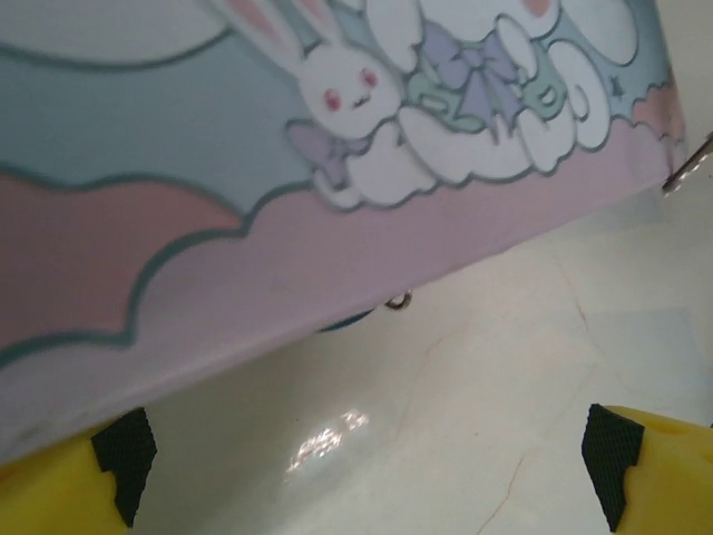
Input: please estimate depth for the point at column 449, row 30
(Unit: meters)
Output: 0.063 meters
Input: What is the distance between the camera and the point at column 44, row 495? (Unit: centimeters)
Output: 6.5 centimeters
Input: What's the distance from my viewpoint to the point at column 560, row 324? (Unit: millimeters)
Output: 201 millimeters
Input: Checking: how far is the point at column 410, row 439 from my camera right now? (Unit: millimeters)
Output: 142 millimeters
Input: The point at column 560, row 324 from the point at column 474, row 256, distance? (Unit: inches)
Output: 6.5 inches
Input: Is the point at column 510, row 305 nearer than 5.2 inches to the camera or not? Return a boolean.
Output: false
